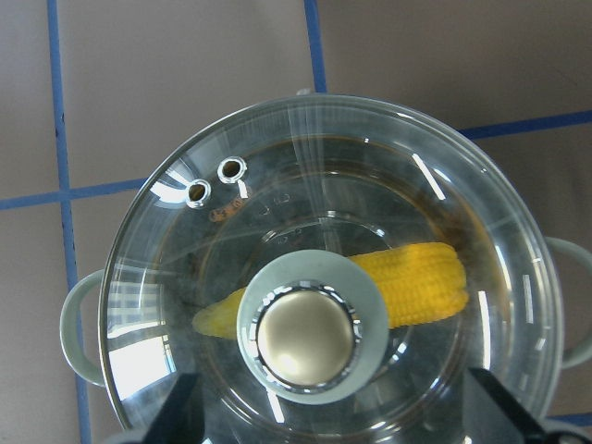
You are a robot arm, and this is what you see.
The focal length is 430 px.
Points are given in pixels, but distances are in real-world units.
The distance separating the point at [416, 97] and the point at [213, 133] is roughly 0.196 m.
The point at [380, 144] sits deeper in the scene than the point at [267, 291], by 0.062 m.
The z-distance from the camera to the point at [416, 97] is 0.360 m.
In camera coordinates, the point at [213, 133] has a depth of 0.242 m.
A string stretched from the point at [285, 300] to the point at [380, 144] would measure 0.117 m.
